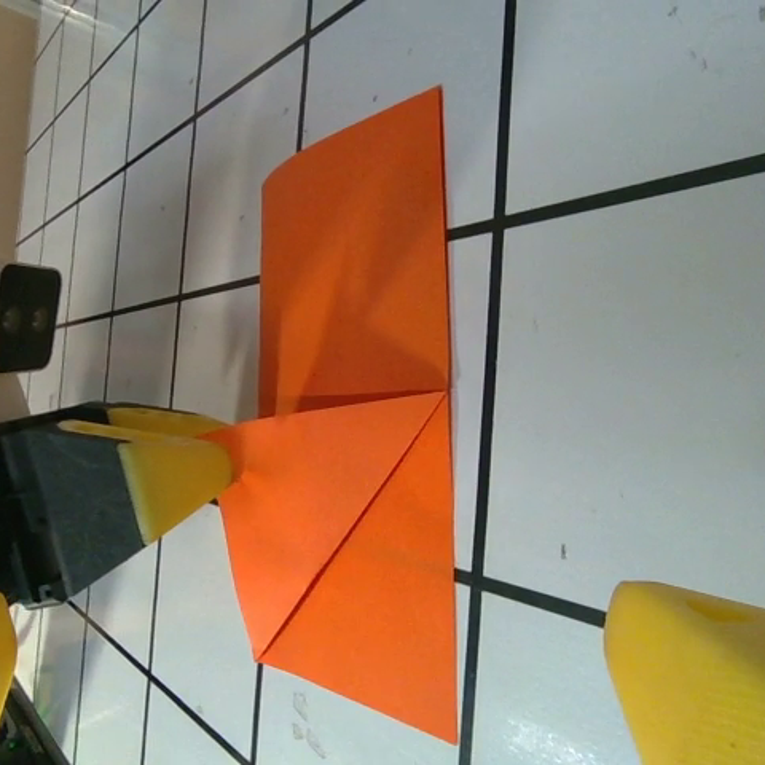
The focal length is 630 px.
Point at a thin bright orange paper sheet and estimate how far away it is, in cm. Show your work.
Location: (340, 502)
Edges: (324, 140), (337, 691)
Apparent size = √((337 - 324)² + (691 - 140)²) = 551 px
Real size ≈ 20.2 cm
Distance from the camera = focal length · real size / apparent size = 630 · 20.2 / 551 = 23.1 cm
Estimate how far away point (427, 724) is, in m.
0.182
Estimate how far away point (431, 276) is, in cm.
19.5
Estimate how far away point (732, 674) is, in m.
0.067
